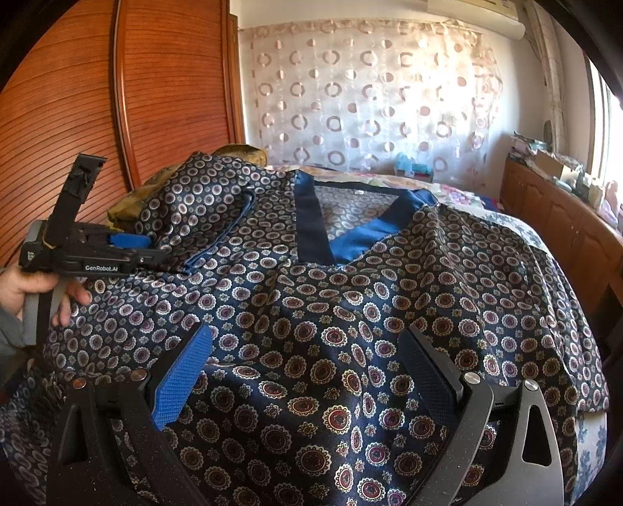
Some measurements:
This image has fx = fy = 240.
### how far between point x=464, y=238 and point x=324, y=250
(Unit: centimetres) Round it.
17 cm

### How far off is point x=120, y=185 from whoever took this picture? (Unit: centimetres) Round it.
67 cm

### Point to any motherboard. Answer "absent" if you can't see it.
absent

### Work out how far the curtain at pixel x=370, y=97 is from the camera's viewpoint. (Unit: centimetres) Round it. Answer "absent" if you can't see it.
160 cm

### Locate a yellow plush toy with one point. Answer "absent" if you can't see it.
absent

